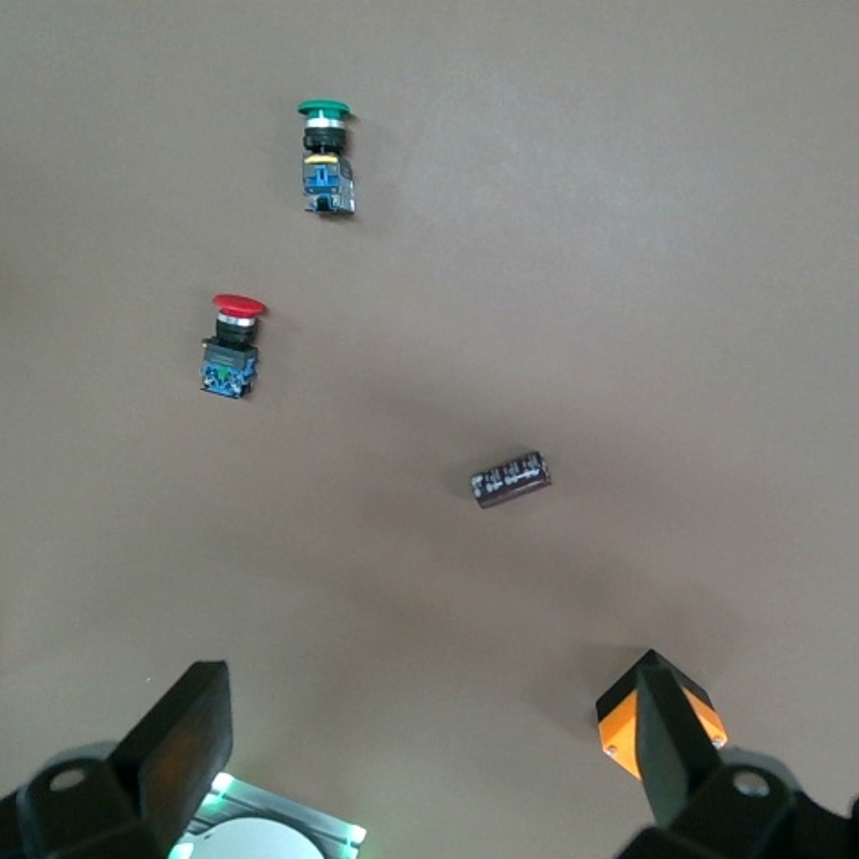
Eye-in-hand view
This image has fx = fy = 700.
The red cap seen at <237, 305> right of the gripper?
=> no
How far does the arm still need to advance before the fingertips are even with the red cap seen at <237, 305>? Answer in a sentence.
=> Measured along the approach axis, the fingertips are short of the red cap seen at <237, 305> by 40 cm.
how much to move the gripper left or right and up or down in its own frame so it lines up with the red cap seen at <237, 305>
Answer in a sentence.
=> The in-plane displacement from the gripper axis to the red cap seen at <237, 305> amounts to 18 cm to the left and 11 cm up.
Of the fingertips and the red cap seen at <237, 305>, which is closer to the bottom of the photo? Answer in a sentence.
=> The fingertips are nearer the bottom of the photo than the red cap seen at <237, 305>.
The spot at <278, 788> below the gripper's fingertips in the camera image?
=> Yes.
